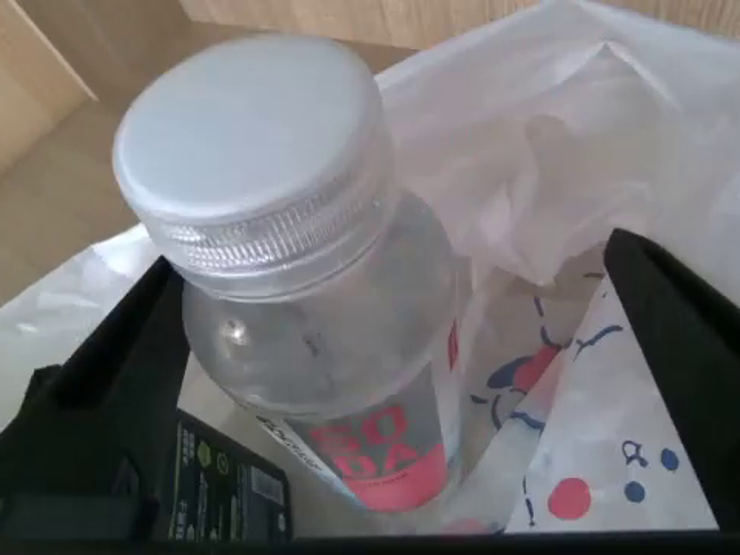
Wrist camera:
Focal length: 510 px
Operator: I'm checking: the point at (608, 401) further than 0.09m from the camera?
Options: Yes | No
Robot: Yes
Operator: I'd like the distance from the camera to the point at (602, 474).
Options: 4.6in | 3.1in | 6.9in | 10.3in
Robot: 4.6in
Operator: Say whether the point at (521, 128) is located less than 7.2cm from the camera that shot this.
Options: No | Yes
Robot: No
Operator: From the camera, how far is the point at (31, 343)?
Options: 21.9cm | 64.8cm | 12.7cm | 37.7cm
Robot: 21.9cm
